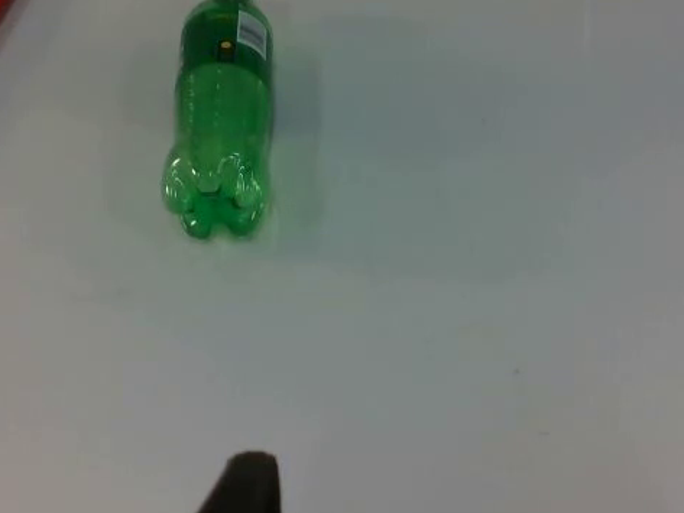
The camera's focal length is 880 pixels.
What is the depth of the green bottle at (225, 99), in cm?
53.5
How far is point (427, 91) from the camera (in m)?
0.605
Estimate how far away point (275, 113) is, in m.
0.595
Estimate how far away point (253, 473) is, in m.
0.107
